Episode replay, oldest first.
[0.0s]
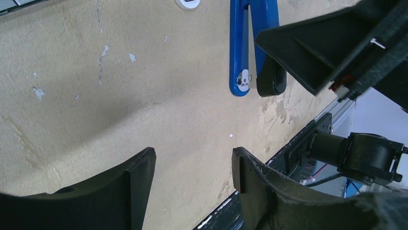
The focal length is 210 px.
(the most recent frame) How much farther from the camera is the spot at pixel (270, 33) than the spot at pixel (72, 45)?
3.8 centimeters
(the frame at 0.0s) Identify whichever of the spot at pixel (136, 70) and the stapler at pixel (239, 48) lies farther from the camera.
The stapler at pixel (239, 48)
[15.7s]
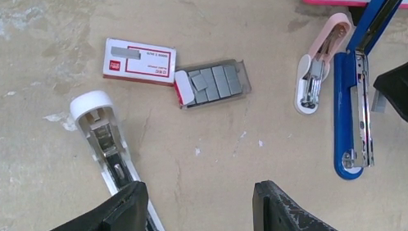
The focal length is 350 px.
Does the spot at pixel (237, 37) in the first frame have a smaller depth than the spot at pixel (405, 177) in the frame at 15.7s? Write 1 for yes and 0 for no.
1
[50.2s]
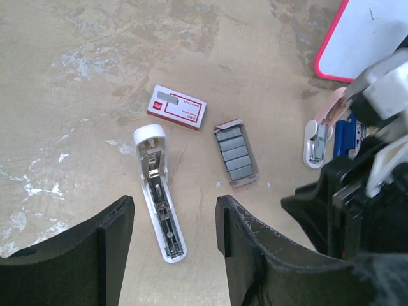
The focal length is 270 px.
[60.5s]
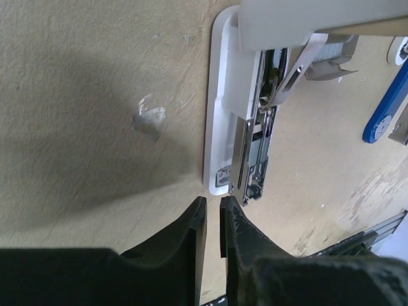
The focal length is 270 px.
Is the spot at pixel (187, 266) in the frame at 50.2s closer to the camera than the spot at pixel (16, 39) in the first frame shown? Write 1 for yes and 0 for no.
0
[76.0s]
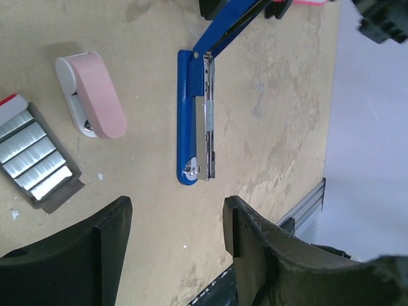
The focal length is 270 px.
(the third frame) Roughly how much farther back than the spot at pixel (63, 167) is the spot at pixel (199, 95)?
5.8 centimeters
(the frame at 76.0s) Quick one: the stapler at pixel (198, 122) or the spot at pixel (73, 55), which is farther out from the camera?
The stapler at pixel (198, 122)
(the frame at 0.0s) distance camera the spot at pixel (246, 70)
26.3 centimeters
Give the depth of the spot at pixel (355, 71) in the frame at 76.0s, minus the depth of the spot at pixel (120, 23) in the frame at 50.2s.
27.6 centimeters
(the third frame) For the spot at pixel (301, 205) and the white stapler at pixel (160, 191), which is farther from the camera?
The white stapler at pixel (160, 191)
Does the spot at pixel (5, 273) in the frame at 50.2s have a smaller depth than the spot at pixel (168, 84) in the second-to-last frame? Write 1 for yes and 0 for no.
1
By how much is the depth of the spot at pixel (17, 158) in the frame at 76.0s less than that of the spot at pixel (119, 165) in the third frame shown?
14.2 centimeters
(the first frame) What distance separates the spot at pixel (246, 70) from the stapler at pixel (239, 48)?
3.2 centimeters
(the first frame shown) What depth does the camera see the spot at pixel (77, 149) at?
16.3 centimeters
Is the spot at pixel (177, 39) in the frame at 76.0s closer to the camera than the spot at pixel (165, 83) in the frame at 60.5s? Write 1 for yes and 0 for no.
0
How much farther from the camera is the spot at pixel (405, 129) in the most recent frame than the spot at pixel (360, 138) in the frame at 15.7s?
21.3 centimeters
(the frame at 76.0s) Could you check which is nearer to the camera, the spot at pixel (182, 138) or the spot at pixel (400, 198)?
The spot at pixel (182, 138)
